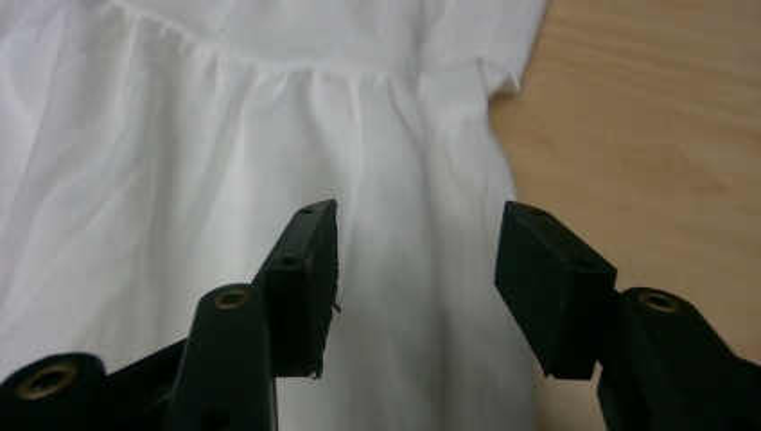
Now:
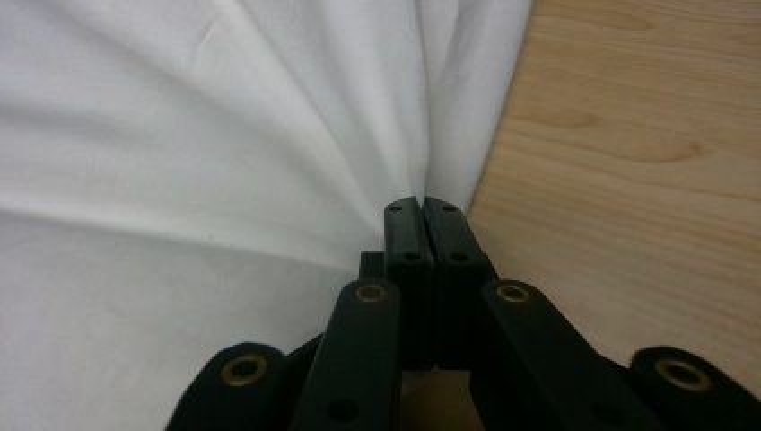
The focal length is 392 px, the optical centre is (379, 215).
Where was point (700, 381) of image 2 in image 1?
on the gripper
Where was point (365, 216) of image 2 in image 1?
hidden
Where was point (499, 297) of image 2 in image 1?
on the gripper
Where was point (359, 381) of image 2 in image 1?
on the gripper
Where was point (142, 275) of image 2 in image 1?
hidden
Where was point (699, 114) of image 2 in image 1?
hidden
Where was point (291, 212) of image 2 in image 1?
hidden
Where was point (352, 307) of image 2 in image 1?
on the gripper
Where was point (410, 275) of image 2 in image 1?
on the gripper
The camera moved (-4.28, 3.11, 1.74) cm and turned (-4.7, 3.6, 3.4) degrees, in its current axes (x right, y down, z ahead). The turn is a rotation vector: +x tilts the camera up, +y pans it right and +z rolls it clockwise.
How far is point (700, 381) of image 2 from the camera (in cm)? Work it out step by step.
In image 1: it moves with the camera, so can't triangulate
Depth by eye ≈ 5.4 cm
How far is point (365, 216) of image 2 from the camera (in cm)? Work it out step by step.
In image 1: hidden, so can't triangulate
Depth by eye ≈ 10.0 cm
